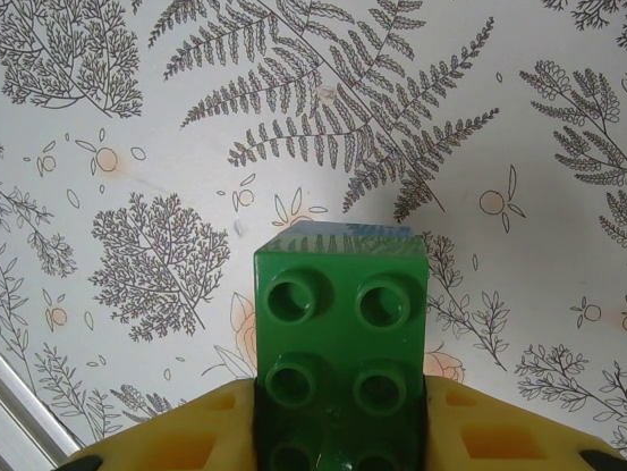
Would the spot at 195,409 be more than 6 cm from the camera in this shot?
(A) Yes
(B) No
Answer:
(A) Yes
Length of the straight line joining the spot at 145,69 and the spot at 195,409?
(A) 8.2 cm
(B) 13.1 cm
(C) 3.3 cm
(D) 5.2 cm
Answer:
(B) 13.1 cm
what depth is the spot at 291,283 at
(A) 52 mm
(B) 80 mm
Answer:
(B) 80 mm
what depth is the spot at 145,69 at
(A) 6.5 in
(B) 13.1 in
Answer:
(A) 6.5 in
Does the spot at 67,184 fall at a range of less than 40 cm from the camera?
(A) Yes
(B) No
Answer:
(A) Yes
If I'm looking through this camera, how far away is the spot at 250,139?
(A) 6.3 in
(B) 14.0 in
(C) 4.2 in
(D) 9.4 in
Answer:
(A) 6.3 in
